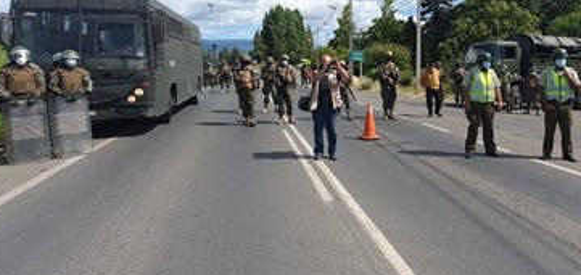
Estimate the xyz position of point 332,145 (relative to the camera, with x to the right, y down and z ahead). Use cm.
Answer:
(70, 13, 980)

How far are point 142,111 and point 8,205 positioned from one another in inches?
231

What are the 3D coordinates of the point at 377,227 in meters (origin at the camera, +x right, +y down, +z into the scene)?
(0.85, 0.87, 5.77)

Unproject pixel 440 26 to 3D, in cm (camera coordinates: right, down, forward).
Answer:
(1783, -1320, 6873)

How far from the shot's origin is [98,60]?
12.6 metres

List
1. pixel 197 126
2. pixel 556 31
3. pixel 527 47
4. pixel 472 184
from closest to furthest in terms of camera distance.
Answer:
pixel 472 184 < pixel 197 126 < pixel 527 47 < pixel 556 31

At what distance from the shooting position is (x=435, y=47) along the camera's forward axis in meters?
67.9

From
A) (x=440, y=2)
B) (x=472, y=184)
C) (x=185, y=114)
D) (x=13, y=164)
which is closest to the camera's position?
(x=472, y=184)

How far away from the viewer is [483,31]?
49407 mm

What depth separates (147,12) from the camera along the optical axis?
42.0 ft

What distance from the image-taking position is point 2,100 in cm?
990

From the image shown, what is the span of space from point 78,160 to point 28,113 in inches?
41.6

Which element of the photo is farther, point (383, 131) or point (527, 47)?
point (527, 47)

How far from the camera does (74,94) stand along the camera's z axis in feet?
34.8

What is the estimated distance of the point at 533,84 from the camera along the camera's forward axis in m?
19.8

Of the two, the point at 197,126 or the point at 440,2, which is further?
the point at 440,2

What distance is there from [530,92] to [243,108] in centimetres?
1071

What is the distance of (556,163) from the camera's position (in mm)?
9379

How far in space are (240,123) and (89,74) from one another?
5.12 m

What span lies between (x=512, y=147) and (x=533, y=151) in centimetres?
71

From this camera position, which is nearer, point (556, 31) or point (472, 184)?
point (472, 184)

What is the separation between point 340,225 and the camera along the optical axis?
5.85 m

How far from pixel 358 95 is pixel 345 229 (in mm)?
29371
